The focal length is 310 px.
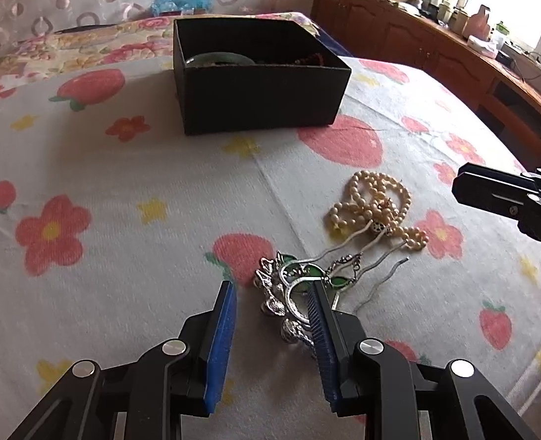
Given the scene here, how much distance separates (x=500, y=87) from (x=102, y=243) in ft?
4.733

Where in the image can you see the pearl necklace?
(378,208)

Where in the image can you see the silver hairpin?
(298,281)

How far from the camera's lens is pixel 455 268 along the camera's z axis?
0.182 m

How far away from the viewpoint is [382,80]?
354 mm

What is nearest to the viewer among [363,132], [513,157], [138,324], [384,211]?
[138,324]

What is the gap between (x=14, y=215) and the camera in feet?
0.487

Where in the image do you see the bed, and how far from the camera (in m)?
(75, 273), 0.138 m

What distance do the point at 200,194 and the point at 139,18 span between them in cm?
205.0

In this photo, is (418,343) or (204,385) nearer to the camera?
(204,385)

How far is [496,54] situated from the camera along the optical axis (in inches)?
39.05

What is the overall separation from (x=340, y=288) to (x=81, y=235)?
0.492 ft

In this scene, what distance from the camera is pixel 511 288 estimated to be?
178 millimetres

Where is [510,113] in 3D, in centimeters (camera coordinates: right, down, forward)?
(99.7, -43.5, 91.6)

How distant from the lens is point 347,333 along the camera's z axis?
0.087 metres

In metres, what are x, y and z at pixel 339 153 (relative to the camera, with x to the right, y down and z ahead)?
(0.054, -0.053, 0.233)

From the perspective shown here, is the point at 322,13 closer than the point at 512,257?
No

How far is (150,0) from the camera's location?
1.478 m

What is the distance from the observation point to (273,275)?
0.149 metres

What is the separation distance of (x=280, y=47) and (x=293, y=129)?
4.72 inches
